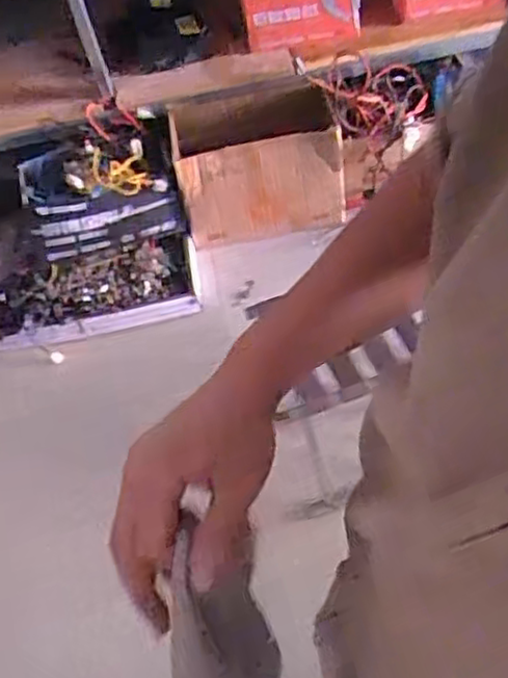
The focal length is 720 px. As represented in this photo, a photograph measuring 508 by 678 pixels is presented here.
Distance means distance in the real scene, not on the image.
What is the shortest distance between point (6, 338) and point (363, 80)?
1.12 metres

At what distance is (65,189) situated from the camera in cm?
182.1

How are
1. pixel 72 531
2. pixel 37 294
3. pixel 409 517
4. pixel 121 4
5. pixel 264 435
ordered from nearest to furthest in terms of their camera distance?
pixel 409 517 → pixel 264 435 → pixel 121 4 → pixel 37 294 → pixel 72 531

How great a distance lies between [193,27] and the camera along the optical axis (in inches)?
74.96

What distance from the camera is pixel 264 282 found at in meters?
2.15

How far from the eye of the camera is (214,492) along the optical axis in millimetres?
427

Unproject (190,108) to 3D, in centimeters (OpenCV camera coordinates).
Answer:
(-16.8, -60.6, 185.8)

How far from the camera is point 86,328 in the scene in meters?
1.91

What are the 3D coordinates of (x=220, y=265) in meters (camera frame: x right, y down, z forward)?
(-0.095, -0.214, 2.090)

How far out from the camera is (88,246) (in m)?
1.89

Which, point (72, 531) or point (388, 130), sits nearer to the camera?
point (388, 130)

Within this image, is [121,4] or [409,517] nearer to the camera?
[409,517]

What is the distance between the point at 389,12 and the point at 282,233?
2.186 ft

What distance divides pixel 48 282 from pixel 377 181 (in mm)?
896

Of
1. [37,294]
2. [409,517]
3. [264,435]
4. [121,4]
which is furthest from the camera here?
[37,294]

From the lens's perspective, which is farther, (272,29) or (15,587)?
(15,587)

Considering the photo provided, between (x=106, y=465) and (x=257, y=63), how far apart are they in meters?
1.20

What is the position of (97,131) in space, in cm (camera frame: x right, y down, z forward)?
(-41.4, -54.7, 187.7)

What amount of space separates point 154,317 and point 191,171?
16.21 inches

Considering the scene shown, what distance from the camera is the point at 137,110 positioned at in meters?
1.86

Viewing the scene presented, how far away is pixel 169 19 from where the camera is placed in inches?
71.77

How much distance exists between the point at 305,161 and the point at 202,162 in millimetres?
272

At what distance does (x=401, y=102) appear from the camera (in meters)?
1.79
